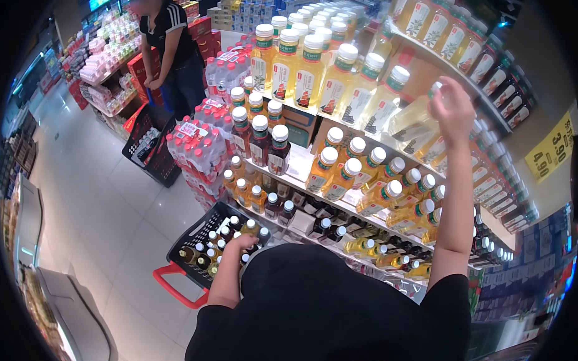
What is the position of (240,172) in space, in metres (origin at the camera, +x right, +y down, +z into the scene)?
(-0.225, -0.039, 0.883)

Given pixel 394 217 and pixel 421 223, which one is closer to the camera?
pixel 421 223

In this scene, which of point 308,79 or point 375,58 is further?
point 308,79

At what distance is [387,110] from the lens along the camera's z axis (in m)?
0.384

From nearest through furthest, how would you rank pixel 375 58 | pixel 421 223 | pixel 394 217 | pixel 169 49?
pixel 375 58 < pixel 421 223 < pixel 394 217 < pixel 169 49

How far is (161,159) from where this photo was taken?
1213 millimetres

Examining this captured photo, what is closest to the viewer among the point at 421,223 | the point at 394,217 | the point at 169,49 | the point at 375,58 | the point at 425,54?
the point at 375,58

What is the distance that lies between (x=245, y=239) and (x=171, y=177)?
1.174m

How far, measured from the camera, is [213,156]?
2.522 feet

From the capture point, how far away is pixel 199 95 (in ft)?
3.932

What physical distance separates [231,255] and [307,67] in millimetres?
522

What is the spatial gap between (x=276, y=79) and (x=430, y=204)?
20.78 inches

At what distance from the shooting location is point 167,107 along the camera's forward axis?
3.465 ft

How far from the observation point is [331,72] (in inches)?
14.50

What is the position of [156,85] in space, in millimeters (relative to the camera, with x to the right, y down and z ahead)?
(-855, -611, 906)

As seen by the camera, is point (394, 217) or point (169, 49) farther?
point (169, 49)

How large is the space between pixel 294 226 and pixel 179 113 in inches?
42.93

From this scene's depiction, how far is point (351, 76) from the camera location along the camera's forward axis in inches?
14.60

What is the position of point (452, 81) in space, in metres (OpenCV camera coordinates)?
(0.261, -0.161, 0.192)

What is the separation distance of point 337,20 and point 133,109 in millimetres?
2353

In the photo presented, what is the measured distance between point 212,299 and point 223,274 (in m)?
0.078

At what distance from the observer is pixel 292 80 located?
42.3 cm

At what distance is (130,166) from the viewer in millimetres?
1326
